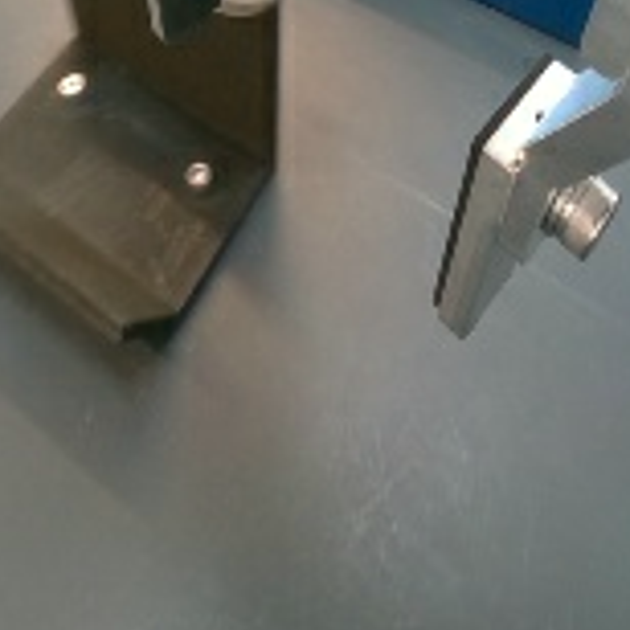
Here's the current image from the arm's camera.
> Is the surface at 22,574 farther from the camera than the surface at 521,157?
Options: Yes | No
Yes
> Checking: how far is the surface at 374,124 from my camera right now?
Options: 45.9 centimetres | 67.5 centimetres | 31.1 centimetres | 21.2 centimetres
31.1 centimetres
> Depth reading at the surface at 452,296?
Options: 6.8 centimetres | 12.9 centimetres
12.9 centimetres
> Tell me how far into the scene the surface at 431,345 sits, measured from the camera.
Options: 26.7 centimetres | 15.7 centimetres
26.7 centimetres
